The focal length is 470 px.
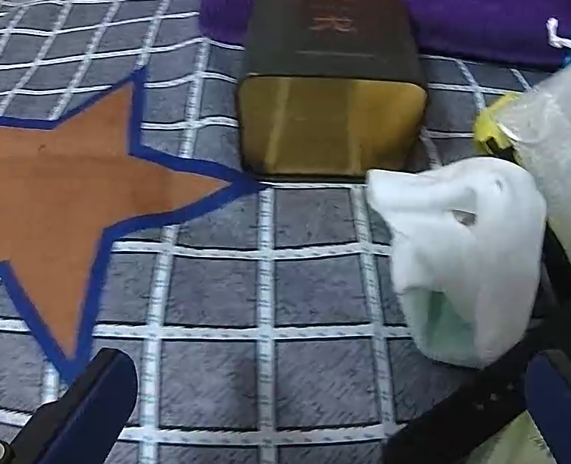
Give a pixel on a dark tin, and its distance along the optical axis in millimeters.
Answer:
(333, 73), 173 millimeters

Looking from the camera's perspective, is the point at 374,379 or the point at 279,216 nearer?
the point at 374,379

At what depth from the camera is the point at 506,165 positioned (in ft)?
0.485

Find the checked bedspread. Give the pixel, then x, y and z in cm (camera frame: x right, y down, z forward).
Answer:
(204, 377), at (-3.0, 5.3, 16.4)

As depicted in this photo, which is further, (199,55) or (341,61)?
(199,55)

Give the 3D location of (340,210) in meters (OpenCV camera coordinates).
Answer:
(0.025, -0.010, 0.211)

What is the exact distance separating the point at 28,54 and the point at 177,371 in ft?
0.863

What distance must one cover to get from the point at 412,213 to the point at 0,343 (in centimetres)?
17.6

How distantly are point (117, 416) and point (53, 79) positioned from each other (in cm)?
24.8

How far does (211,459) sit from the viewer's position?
14.8cm

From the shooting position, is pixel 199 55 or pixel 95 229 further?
pixel 199 55

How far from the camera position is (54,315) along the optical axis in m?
0.176

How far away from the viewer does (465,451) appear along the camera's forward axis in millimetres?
132

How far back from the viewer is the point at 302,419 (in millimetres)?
156

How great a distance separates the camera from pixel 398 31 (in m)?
0.193

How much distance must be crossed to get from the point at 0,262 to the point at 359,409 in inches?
6.71

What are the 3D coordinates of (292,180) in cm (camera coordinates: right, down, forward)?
(0.3, -2.4, 22.1)

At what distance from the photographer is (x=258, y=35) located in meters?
0.190

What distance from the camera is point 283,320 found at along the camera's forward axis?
17.7 cm
